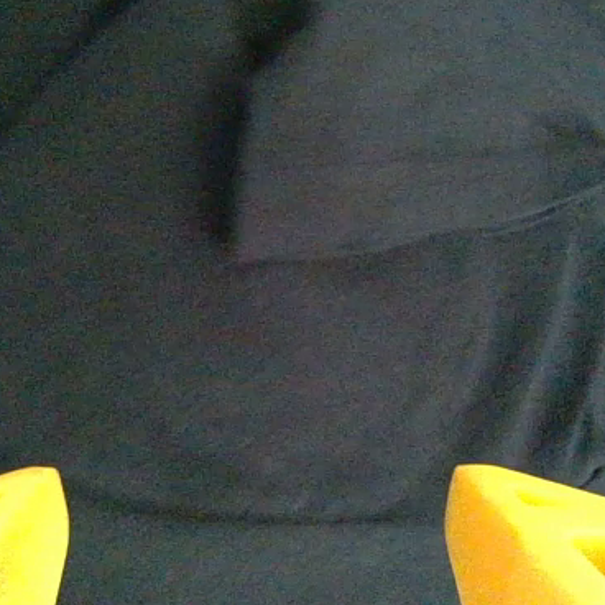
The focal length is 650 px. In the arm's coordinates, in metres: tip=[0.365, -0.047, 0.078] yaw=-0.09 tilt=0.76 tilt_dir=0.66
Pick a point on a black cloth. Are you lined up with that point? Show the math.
Black cloth: pixel (295, 193)
Spot straight below the gripper: (108, 430)
Offset right in the picture ≈ 0.054 m
Offset up in the picture ≈ 0.055 m
Picture right, in the arm's axes = (cos(yaw), sin(yaw)) = (cos(-0.09), sin(-0.09)) = (0.996, -0.090)
Picture up, in the arm's axes = (-sin(yaw), cos(yaw)) = (0.090, 0.996)
Move = offset right · picture right + offset up · picture up = 0.054 · (0.996, -0.090) + 0.055 · (0.090, 0.996) = (0.059, 0.050) m
Goal = tip + move = (0.365, -0.047) + (0.059, 0.050) = (0.424, 0.003) m
Distance to move = √(0.059² + 0.050²) = 0.077 m
Lined up (within 0.02 m)? 0.077 ≥ 0.02, so no
